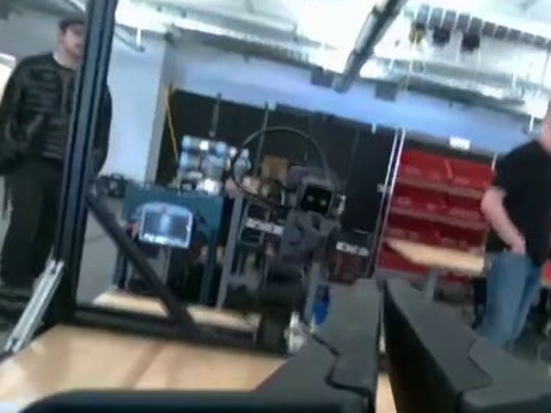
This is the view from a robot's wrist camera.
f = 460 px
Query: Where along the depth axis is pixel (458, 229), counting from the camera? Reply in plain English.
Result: The camera is separated from pixel (458, 229) by 13.6 feet.
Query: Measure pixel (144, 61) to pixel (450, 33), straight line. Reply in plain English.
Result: Straight-line distance, pixel (144, 61) to pixel (450, 33): 10.0 feet.
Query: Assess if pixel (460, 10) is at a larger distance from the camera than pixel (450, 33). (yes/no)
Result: No
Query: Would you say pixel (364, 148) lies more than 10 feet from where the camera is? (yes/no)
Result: Yes
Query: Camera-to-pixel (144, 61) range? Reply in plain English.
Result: Pixel (144, 61) sits 15.8 feet from the camera.
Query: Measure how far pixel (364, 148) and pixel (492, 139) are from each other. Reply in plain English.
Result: Measured in 3D, the distance from pixel (364, 148) to pixel (492, 139) is 4.6 feet.
